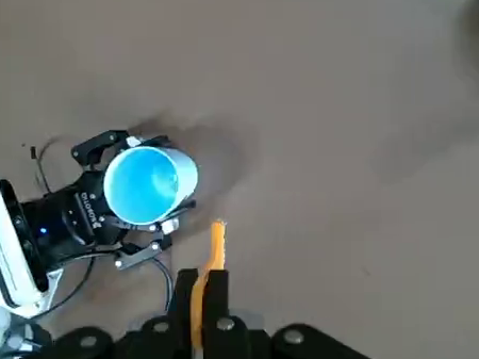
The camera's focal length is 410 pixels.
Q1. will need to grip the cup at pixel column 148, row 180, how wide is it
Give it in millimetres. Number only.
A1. 90

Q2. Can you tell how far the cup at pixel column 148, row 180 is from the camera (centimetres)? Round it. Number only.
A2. 41

